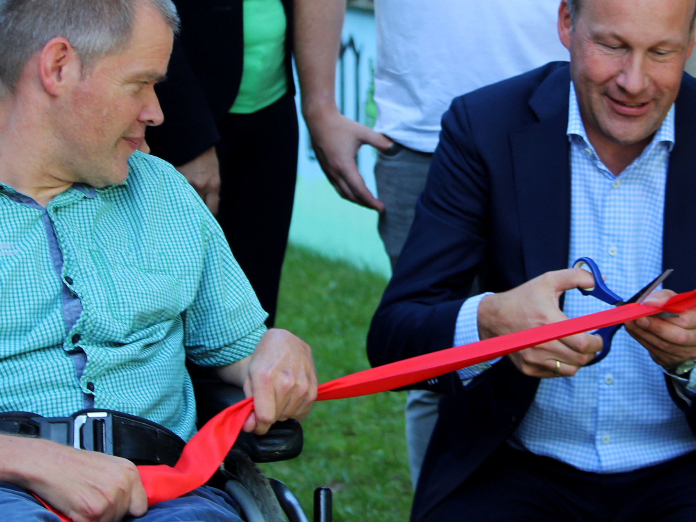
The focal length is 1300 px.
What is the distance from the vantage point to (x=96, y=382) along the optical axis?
99.1 inches

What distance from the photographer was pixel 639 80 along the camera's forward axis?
2.70 m

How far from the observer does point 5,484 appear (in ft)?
7.45

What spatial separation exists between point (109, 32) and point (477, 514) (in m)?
1.27

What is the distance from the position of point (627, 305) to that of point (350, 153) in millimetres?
1324

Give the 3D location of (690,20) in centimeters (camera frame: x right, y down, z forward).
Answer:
(74, -52, 274)

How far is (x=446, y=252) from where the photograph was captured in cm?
296

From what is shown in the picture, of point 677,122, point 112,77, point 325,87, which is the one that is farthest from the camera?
point 325,87

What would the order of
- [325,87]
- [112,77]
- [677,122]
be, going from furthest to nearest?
[325,87] > [677,122] > [112,77]

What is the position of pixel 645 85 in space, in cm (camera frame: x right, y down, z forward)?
(63, -37, 270)

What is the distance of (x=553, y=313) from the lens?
2.54 m

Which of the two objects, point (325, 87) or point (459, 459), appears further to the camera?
point (325, 87)

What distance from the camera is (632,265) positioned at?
2.89 meters

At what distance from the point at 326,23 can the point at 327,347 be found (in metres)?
2.96

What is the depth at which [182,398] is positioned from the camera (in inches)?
106

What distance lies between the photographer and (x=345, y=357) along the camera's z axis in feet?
20.8

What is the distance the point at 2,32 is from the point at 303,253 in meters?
6.29

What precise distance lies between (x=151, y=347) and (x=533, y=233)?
0.88m

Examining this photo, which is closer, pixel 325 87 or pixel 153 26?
pixel 153 26

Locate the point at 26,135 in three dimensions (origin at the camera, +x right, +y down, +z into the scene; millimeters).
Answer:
(-601, -237, 2510)

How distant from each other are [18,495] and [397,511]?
8.37 ft

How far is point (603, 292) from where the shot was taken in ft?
8.30
